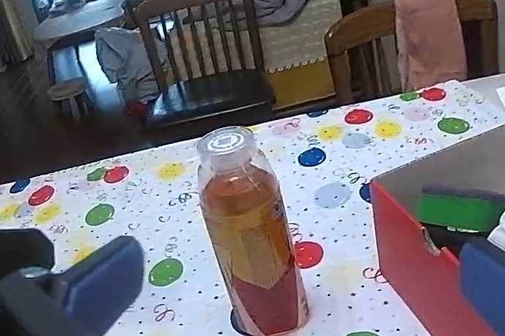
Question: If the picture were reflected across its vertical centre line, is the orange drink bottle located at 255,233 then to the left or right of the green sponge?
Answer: right

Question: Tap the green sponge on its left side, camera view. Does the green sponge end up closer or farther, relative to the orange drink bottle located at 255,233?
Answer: farther

